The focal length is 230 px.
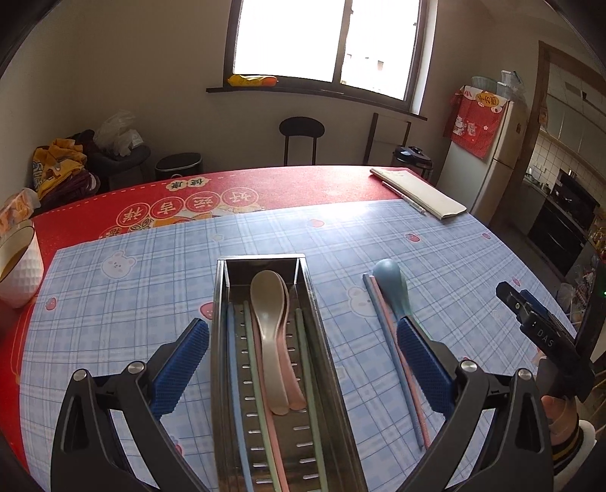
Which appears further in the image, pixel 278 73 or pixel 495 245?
pixel 278 73

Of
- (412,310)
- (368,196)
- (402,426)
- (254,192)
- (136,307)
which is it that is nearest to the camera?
(402,426)

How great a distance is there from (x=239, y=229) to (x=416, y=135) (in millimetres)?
1767

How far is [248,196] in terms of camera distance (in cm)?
43.8

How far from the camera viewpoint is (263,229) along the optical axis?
36.0 centimetres

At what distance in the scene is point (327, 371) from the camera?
164mm

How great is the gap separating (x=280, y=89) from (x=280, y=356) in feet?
4.092

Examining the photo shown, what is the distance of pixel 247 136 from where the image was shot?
3.664ft

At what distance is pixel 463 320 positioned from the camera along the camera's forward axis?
0.843 ft

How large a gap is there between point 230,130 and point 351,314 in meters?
1.150

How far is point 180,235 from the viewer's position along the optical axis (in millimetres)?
326

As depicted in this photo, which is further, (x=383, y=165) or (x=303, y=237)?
(x=383, y=165)

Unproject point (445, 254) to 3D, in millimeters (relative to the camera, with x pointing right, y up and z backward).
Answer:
(265, -5, -369)

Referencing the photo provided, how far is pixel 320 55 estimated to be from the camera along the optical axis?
3.457ft

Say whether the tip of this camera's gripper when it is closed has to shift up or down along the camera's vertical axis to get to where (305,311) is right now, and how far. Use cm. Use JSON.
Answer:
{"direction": "down", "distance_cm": 2.5}

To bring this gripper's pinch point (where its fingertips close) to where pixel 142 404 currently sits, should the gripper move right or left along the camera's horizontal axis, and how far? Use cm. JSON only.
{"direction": "left", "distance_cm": 4.6}

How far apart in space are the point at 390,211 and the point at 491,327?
1.007ft

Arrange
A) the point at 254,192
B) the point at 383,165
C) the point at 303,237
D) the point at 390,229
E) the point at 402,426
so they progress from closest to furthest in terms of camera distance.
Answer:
the point at 402,426, the point at 303,237, the point at 390,229, the point at 254,192, the point at 383,165

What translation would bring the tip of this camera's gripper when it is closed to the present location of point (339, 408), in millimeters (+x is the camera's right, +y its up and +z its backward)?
(28, -79, -9)

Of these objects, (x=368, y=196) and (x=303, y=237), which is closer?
(x=303, y=237)

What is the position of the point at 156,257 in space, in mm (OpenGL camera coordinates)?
(-203, -9, -284)

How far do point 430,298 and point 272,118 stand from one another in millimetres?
1179

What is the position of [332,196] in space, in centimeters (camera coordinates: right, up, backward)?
(6.5, 11.5, -47.4)

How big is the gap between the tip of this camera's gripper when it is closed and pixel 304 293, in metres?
0.103

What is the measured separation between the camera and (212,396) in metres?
0.135

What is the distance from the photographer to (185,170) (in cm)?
89.1

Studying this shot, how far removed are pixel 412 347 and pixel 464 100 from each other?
2106 mm
